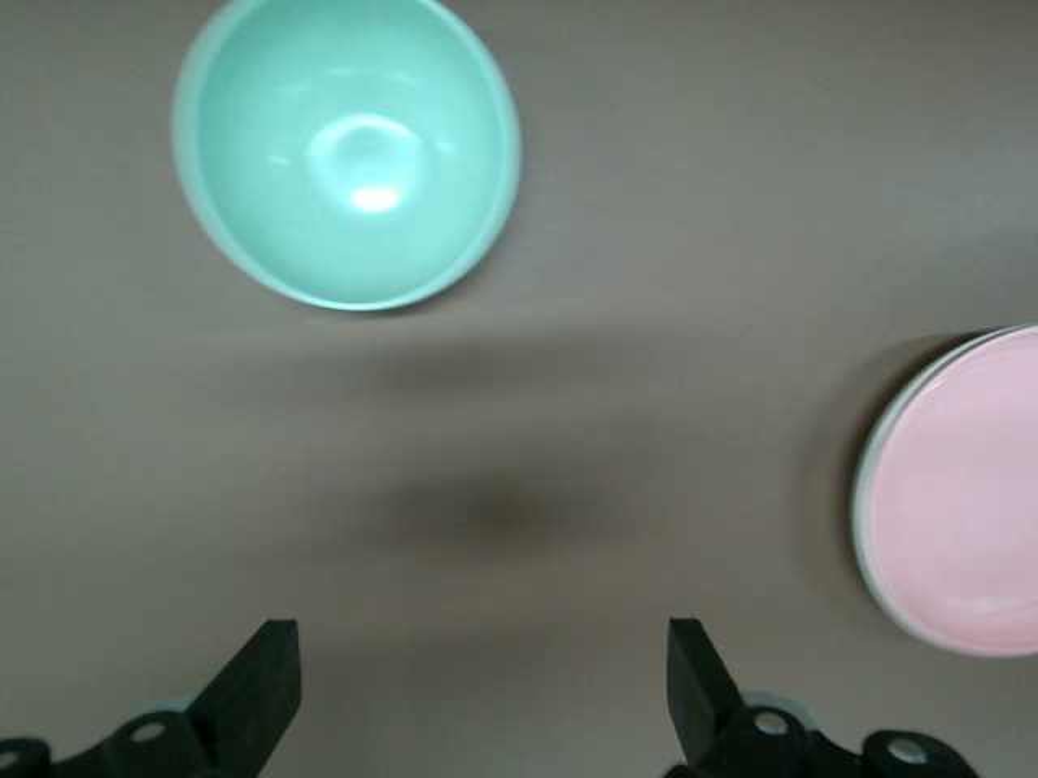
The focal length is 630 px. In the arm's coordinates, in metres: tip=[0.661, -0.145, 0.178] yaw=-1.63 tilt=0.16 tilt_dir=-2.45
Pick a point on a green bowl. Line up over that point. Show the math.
Green bowl: at (347, 128)
Spot straight below the gripper: (468, 443)
Error right in the image ≈ -0.052 m
Error up in the image ≈ 0.160 m
Image right, in the arm's axes = (cos(yaw), sin(yaw)) = (cos(-1.63), sin(-1.63)) = (-0.059, -0.998)
Image up, in the arm's axes = (-sin(yaw), cos(yaw)) = (0.998, -0.059)
Move = error right * image right + error up * image up = -0.052 * (-0.059, -0.998) + 0.160 * (0.998, -0.059) = (0.163, 0.042) m
New position = tip + move = (0.661, -0.145) + (0.163, 0.042) = (0.824, -0.103) m
Distance to move = sqrt(0.163^2 + 0.042^2) = 0.168 m
Lined up to begin with (within 0.02 m)? 0.168 >= 0.02, so no
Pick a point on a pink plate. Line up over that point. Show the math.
Pink plate: at (946, 490)
Spot straight below the gripper: (468, 443)
Error right in the image ≈ 0.280 m
Error up in the image ≈ -0.040 m
Image right, in the arm's axes = (cos(yaw), sin(yaw)) = (cos(-1.63), sin(-1.63)) = (-0.059, -0.998)
Image up, in the arm's axes = (-sin(yaw), cos(yaw)) = (0.998, -0.059)
Move = error right * image right + error up * image up = 0.280 * (-0.059, -0.998) + (-0.040) * (0.998, -0.059) = (-0.056, -0.277) m
New position = tip + move = (0.661, -0.145) + (-0.056, -0.277) = (0.605, -0.422) m
Distance to move = sqrt((-0.056)^2 + (-0.277)^2) = 0.283 m
Lined up to begin with (within 0.02 m)? 0.283 >= 0.02, so no
